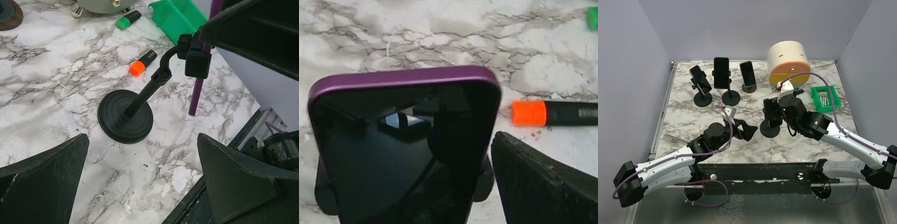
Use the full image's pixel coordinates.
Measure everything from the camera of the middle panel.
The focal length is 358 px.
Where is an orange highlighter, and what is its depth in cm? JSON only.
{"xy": [562, 113], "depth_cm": 37.2}
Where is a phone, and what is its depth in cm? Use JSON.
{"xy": [405, 161], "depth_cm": 14.2}
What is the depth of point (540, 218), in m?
0.098
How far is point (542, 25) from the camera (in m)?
0.411
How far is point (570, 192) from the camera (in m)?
0.084
